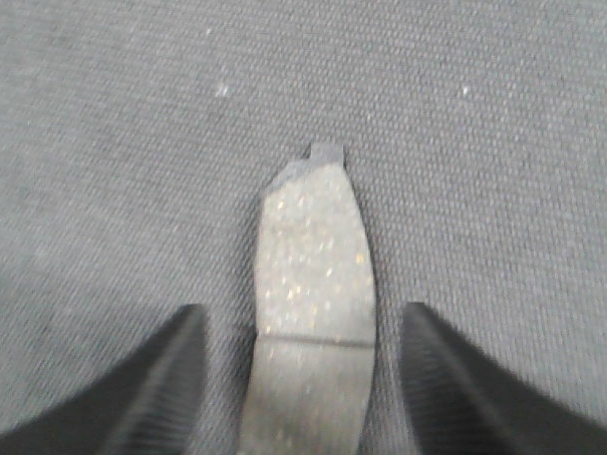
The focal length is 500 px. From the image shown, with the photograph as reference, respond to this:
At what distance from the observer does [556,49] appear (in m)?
0.146

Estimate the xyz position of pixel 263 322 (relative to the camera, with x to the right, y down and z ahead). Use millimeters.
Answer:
(-11, 26, 136)

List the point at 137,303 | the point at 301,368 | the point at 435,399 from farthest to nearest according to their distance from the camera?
the point at 137,303 > the point at 301,368 > the point at 435,399

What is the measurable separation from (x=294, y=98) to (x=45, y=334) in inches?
4.19

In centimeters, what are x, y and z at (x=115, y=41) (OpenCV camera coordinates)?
(-6.0, -6.0, 15.9)

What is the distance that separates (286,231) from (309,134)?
0.033 meters

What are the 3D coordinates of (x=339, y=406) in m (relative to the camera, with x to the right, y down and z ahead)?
(0.009, 0.047, 0.132)

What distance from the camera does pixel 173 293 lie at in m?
0.153

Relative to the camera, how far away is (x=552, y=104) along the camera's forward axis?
14.6 cm

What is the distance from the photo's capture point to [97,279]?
156mm

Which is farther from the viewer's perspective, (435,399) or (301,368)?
(301,368)

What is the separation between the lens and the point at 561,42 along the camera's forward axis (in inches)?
5.75

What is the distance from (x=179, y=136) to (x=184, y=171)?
0.011 metres

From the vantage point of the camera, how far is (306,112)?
152 mm

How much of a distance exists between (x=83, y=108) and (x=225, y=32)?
0.168ft

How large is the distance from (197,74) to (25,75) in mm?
57

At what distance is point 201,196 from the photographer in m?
0.154

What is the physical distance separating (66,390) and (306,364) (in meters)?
0.078

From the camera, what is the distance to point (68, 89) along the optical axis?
159 millimetres

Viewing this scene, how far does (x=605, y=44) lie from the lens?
145mm

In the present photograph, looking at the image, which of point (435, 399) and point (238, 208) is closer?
point (435, 399)

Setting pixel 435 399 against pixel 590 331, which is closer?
pixel 435 399

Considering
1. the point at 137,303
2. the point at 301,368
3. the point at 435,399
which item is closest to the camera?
the point at 435,399
